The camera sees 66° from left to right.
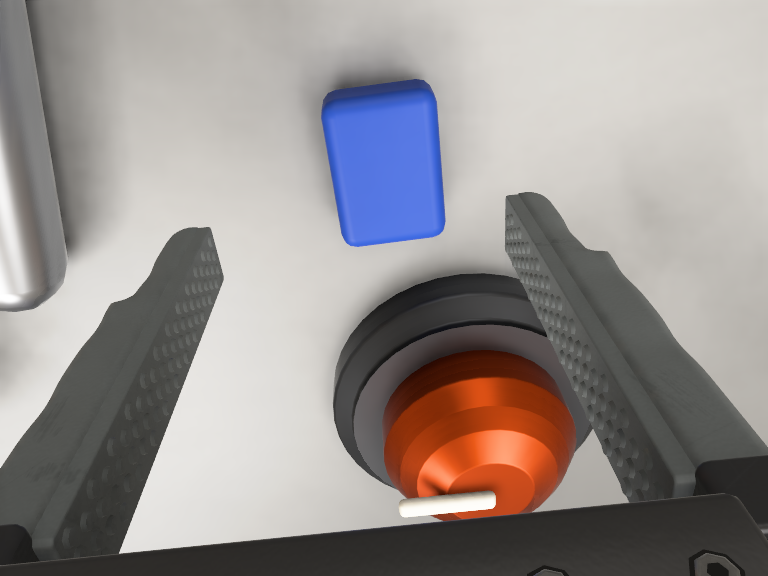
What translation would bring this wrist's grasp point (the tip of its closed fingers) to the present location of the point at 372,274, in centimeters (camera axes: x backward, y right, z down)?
(-15.5, 0.0, 0.7)

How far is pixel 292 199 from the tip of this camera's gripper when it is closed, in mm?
140

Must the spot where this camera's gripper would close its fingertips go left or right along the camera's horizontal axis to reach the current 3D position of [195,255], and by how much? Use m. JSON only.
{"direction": "left", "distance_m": 0.040}

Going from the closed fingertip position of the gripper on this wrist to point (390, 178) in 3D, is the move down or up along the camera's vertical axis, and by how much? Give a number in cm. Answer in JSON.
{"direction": "up", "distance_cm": 3.4}

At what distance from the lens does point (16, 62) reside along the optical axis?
0.766ft

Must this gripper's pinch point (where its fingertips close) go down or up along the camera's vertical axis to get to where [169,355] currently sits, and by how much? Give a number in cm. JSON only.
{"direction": "down", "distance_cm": 2.8}

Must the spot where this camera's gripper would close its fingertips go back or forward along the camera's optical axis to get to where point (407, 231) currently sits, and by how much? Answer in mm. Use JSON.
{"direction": "forward", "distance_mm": 110}

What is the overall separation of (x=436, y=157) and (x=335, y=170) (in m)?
0.04

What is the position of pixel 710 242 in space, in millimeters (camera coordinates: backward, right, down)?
(-322, 176, -25)

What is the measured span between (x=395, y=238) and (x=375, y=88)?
6.7cm

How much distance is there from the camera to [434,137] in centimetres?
25.7

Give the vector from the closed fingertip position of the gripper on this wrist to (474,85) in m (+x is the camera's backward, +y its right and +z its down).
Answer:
(-0.106, 0.048, -0.079)

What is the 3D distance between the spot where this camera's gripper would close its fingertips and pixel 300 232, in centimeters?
14.6

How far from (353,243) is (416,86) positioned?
0.248 ft

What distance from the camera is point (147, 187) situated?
292mm

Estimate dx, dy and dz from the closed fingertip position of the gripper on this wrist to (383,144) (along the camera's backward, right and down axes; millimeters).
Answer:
(-88, 6, -47)

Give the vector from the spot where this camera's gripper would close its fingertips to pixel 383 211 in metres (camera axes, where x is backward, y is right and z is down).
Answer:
(-0.104, 0.006, -0.021)

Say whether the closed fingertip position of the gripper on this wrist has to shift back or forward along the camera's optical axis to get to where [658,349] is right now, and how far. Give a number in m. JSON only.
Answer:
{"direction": "back", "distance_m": 0.069}

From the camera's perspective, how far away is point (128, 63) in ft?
0.86

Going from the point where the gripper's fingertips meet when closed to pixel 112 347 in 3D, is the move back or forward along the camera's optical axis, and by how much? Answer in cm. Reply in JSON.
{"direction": "back", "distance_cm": 5.4}
